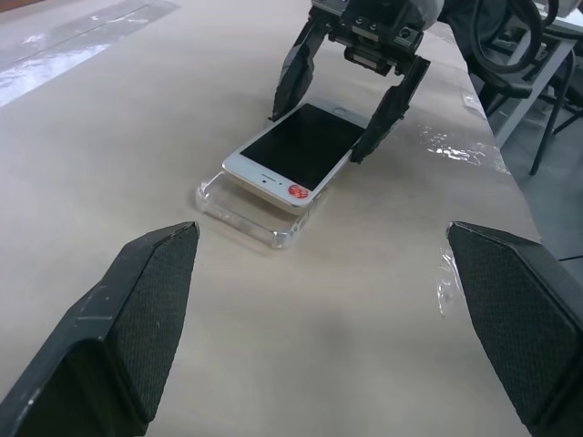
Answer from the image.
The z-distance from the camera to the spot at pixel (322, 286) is 167 mm.
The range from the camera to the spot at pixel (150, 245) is 75 mm.
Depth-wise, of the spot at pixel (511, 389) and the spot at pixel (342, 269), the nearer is the spot at pixel (511, 389).
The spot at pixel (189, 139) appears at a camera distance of 227 mm.
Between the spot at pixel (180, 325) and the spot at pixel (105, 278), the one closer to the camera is the spot at pixel (105, 278).
